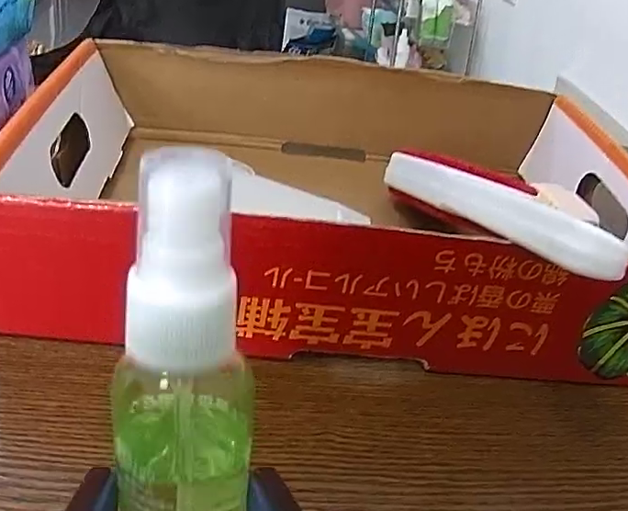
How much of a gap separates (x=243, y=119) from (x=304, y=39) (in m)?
2.36

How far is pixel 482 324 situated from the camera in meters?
0.28

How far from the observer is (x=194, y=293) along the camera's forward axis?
128 millimetres

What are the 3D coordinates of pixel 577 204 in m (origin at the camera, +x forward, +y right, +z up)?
(0.372, 0.151, 0.031)

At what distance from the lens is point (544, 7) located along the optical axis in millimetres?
1548

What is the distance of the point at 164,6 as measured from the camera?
5.265 feet

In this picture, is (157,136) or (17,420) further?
(157,136)

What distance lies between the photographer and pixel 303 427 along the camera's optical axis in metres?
0.26

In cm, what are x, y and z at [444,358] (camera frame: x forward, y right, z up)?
(28.7, 5.6, -4.3)

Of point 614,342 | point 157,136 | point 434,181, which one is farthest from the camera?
point 157,136

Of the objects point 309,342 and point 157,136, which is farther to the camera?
point 157,136

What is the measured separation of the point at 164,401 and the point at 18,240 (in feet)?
0.47

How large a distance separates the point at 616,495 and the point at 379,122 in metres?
0.29

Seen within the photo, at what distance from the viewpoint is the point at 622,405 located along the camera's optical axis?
294mm

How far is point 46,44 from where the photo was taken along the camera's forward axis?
3.13 m

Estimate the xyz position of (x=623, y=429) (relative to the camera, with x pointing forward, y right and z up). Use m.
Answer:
(0.280, 0.142, -0.073)

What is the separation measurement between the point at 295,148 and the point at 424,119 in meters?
0.09

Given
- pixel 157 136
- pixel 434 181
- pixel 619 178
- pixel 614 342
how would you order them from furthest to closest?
pixel 157 136, pixel 619 178, pixel 434 181, pixel 614 342

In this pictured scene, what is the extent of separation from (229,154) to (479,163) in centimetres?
17.8

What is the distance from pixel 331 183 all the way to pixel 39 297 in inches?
8.84

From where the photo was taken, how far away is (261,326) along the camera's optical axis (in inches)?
10.71

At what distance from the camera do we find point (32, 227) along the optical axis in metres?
0.24

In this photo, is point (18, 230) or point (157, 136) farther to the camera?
point (157, 136)
